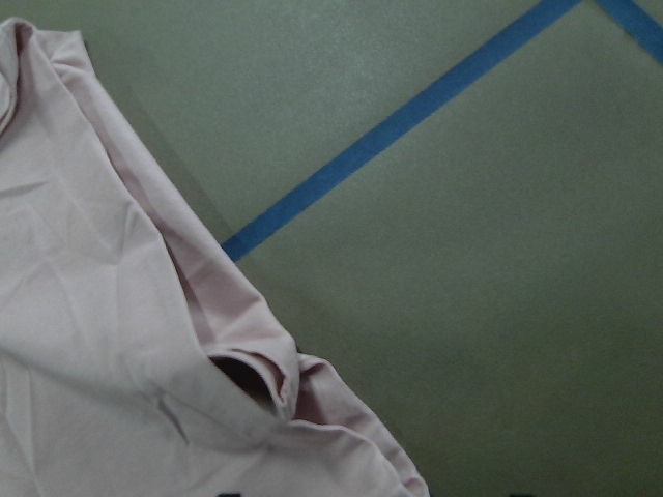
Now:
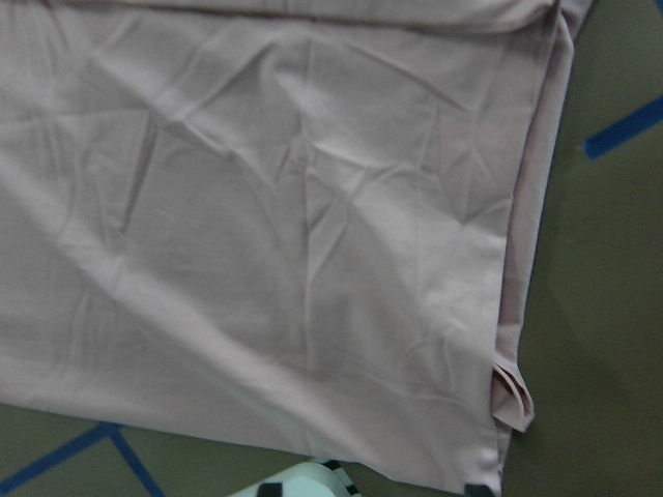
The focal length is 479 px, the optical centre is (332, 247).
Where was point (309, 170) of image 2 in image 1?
out of view
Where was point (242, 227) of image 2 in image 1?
out of view
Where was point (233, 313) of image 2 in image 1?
out of view
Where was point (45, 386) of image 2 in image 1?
out of view
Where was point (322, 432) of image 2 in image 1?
out of view
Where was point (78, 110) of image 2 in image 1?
out of view
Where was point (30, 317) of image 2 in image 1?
out of view
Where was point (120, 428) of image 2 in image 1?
out of view
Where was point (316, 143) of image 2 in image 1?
out of view
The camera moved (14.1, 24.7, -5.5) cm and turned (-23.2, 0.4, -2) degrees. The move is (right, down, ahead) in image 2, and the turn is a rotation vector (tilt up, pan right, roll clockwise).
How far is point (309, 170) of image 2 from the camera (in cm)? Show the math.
In image 1: out of view, so can't triangulate
Depth by eye ≈ 25.4 cm
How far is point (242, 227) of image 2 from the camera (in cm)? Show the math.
In image 1: out of view, so can't triangulate
Depth by eye ≈ 26.7 cm
